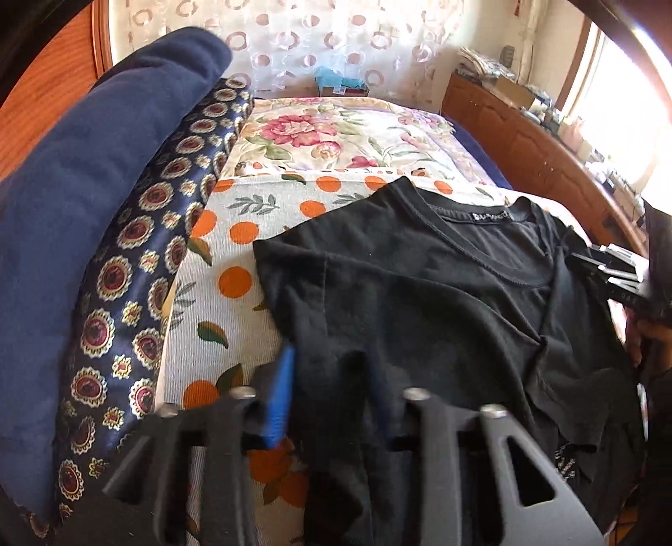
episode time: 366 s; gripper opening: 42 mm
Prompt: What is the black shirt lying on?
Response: The black shirt is lying on a pale cloth printed with oranges and leaves.

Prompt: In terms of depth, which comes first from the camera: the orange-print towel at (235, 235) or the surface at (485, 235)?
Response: the orange-print towel at (235, 235)

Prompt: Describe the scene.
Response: A black T-shirt is spread out on a bed with patterned fabrics, and dark gripper fingers show at the bottom of the view. A long navy cushion runs along the left side. In the background there are patterned curtains, and a cluttered wooden unit stands near a bright window.

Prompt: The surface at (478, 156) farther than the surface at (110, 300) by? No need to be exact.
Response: 823 millimetres

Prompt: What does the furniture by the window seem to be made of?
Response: Brown wood

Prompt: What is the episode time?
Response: The episode time is 366 s.

